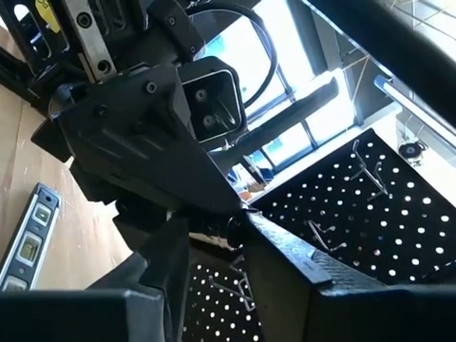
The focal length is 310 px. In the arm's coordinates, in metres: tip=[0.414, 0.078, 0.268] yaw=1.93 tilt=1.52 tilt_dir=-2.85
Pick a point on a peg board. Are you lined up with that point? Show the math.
Peg board: at (406, 232)
Going straight down, the gripper lands at: (219, 223)
Offset right in the image ~ 0.250 m
Offset up in the image ~ 0.182 m (measured parallel to the ground, though from here the point appears below the landing spot)
Image right, in the arm's axes = (cos(yaw), sin(yaw)) = (cos(1.93), sin(1.93)) = (-0.352, 0.936)
Image up, in the arm's axes = (-sin(yaw), cos(yaw)) = (-0.936, -0.352)
Move = offset right * image right + offset up * image up = 0.250 * (-0.352, 0.936) + 0.182 * (-0.936, -0.352) = (-0.258, 0.170) m
Goal = tip + move = (0.414, 0.078) + (-0.258, 0.170) = (0.156, 0.248) m
Length of the move = sqrt((-0.258)**2 + 0.170**2) = 0.309 m
Lined up (within 0.02 m)? 0.309 >= 0.02, so no
